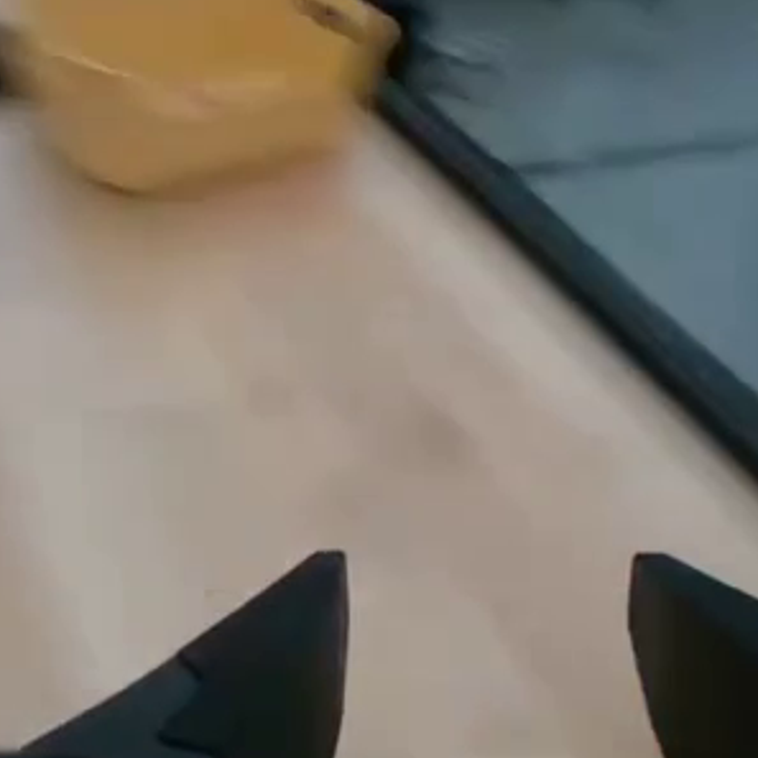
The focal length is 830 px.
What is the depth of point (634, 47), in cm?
318.6
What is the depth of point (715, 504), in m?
0.38
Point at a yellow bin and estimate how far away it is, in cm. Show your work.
Position in the image: (251, 93)
Opposite edges: (16, 82), (371, 82)
Apparent size = 371 - 16 = 355 px
Actual size ≈ 20.4 cm
Depth = focal length * actual size / apparent size = 830 * 20.4 / 355 = 47.7 cm
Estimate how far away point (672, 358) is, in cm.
41.8
